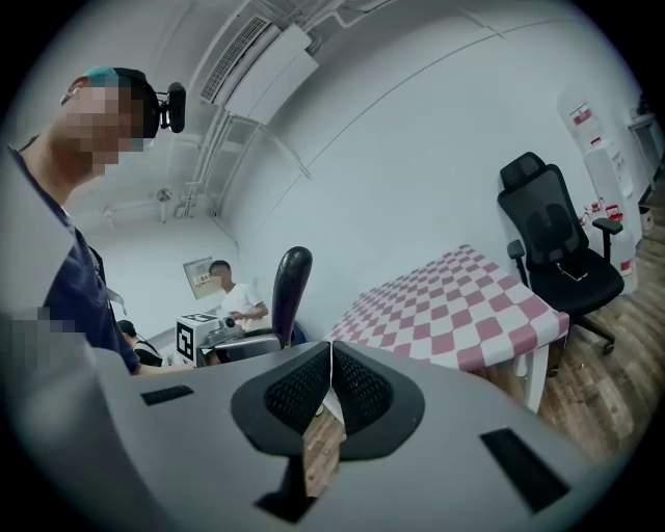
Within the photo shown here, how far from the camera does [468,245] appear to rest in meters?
0.916

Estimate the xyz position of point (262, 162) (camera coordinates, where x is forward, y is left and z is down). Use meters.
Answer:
(1.680, 0.890, -1.282)

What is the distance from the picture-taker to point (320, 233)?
1.505 metres

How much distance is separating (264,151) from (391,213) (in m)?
1.731

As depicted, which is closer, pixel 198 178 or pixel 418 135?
pixel 418 135

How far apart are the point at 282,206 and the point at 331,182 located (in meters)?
0.679

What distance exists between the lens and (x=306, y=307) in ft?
6.088

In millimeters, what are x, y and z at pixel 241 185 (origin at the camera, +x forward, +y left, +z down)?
(1965, 1335, -1152)

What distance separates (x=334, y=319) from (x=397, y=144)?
1.739m

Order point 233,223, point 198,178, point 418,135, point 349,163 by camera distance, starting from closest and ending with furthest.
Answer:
point 418,135 → point 349,163 → point 198,178 → point 233,223

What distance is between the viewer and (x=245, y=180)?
1899 millimetres

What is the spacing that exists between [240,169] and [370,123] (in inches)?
74.87

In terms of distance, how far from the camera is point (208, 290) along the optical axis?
183.8 cm

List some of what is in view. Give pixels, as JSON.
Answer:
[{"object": "eggplant", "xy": [291, 296]}, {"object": "table", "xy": [446, 311]}]

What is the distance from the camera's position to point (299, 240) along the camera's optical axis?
5.448 feet

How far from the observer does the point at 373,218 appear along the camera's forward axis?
1.218 meters

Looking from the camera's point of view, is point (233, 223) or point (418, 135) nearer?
point (418, 135)

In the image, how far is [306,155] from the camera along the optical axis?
138.0cm
